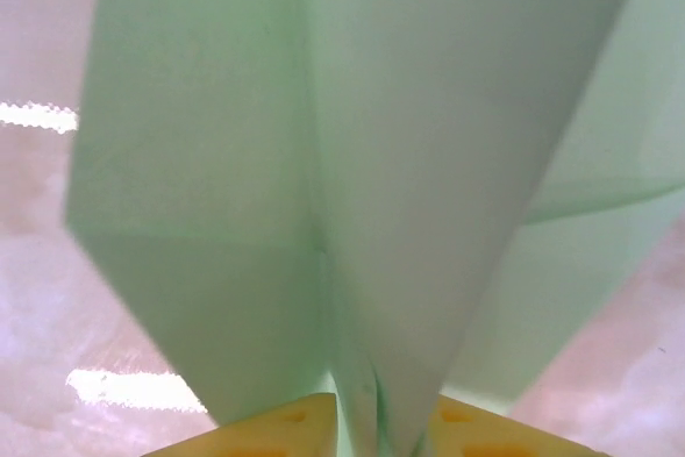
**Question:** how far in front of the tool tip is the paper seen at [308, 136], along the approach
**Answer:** 22 mm

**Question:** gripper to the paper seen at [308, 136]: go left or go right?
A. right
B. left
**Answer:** B.

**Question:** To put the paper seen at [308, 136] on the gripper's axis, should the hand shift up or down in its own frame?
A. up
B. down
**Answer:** A.

